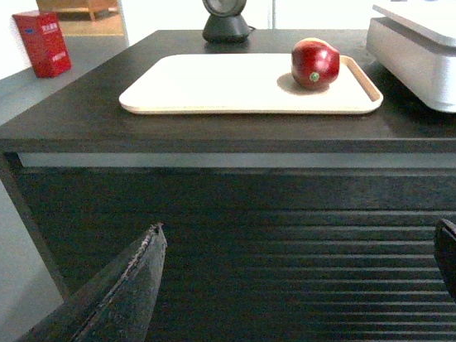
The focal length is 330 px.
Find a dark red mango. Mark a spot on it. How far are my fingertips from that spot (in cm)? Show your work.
Where the fingertips would meet: pixel (298, 234), depth: about 10.0 cm
Dark red mango: pixel (315, 62), depth: about 40.1 cm
Ahead = object depth - fingertip depth = 40.1 - 10.0 = 30.1 cm
Right of the fingertips: about 4.7 cm
Down from the fingertips: about -13.9 cm
Straight-line distance = sqrt(ahead^2 + right^2 + down^2) = sqrt(30.1^2 + 4.7^2 + (-13.9)^2) = 33.5 cm
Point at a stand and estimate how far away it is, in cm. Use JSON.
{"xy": [224, 8], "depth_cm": 67.6}
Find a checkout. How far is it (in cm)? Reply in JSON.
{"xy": [244, 226], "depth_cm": 36.4}
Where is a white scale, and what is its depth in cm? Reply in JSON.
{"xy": [451, 54], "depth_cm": 31.0}
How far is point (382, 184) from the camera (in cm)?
34.0
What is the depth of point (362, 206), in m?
0.352
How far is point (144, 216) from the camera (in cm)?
36.4
